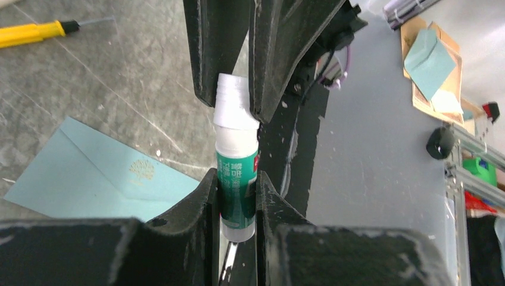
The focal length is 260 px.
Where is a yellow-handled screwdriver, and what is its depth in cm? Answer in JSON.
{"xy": [32, 33], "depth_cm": 31.2}
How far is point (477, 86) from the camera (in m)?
1.113
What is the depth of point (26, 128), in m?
0.299
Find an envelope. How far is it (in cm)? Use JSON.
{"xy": [88, 179], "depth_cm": 31.2}
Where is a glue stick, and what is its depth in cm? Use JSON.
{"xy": [237, 125], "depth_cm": 10.2}
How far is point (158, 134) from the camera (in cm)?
36.2
